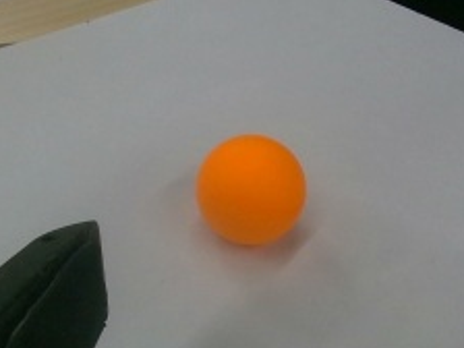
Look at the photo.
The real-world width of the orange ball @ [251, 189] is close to 3.8 cm.
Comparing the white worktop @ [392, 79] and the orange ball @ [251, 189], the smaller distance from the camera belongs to the orange ball.
